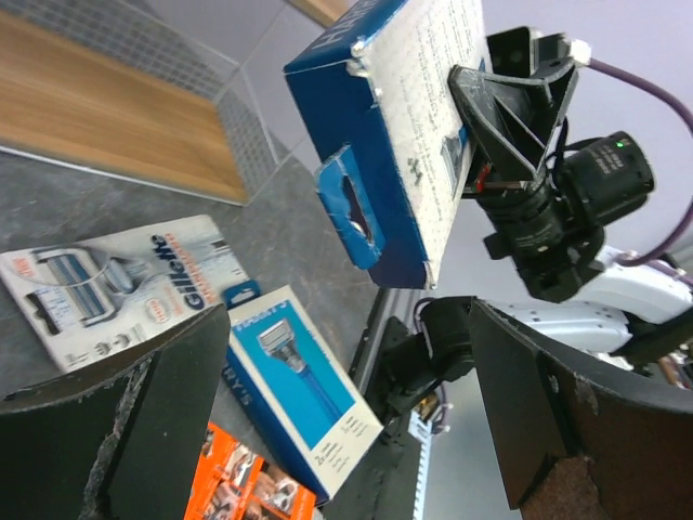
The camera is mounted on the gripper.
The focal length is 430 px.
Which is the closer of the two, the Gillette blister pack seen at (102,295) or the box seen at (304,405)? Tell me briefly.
That's the Gillette blister pack.
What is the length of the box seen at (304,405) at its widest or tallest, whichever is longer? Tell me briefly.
I make the box seen at (304,405) about 18.6 centimeters.
